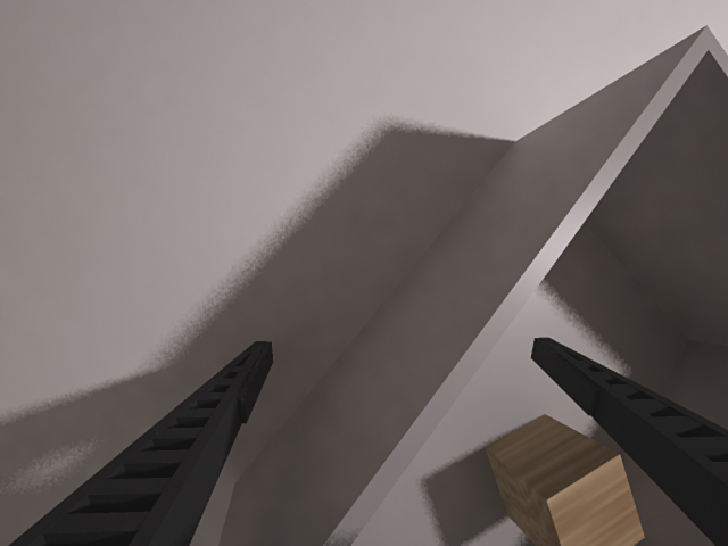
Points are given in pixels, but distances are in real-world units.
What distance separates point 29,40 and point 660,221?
0.249 m

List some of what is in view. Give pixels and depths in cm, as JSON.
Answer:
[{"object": "cube", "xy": [564, 487], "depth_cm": 11.0}, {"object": "bin", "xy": [469, 291], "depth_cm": 8.1}]

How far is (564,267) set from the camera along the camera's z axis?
6.08 inches

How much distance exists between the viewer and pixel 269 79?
0.412 ft

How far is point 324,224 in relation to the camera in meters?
0.130

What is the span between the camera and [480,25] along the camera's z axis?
0.149m

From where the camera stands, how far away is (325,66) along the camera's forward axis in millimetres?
131

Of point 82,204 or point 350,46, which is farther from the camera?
point 350,46

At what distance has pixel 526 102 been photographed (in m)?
0.154

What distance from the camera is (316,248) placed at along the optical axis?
12.9cm

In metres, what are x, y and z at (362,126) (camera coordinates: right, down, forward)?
(-0.001, -0.064, 0.134)

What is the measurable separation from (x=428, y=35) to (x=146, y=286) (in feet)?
0.530

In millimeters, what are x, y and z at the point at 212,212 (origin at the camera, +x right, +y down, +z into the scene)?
(-59, -24, 120)

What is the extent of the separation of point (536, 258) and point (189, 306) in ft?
0.383

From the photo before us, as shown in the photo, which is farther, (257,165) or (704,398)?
(704,398)

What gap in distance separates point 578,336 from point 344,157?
5.69 inches

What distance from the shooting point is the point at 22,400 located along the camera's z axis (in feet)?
0.344
